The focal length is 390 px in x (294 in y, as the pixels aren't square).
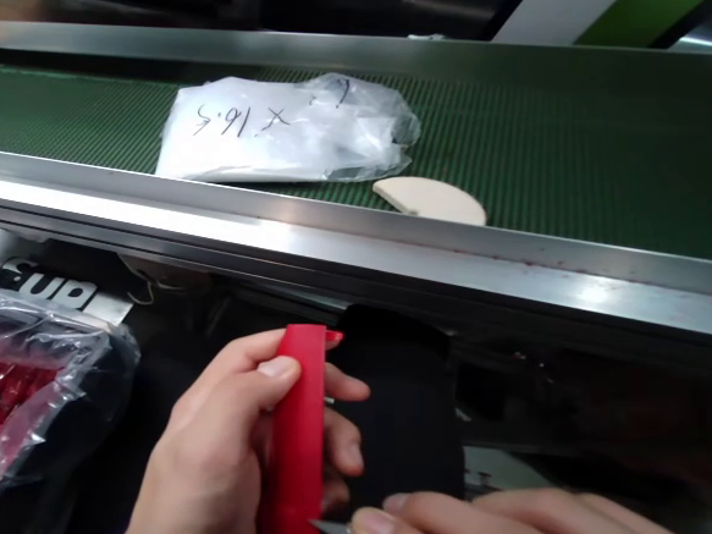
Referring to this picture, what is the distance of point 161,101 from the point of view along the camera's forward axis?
411 millimetres

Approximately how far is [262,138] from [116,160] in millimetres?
143

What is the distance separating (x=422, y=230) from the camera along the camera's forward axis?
0.334 m

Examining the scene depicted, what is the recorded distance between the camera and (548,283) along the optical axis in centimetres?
33.6

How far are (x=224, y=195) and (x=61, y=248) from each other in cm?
39.7

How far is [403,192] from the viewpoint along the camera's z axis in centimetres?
36.3

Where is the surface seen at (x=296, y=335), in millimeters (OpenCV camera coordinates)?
(-25, 40, 169)

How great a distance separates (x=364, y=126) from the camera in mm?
387

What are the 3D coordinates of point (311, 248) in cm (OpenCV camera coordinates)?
(-3.5, -2.0, 31.9)

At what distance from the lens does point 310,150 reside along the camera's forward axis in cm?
37.2

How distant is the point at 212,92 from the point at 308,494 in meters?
0.450

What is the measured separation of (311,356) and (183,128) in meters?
0.330

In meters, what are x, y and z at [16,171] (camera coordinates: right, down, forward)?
(-0.319, -0.129, 0.300)

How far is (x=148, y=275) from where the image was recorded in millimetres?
413

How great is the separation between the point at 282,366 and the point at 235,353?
0.026 metres

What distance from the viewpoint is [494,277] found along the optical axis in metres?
0.330

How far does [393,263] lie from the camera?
12.64 inches
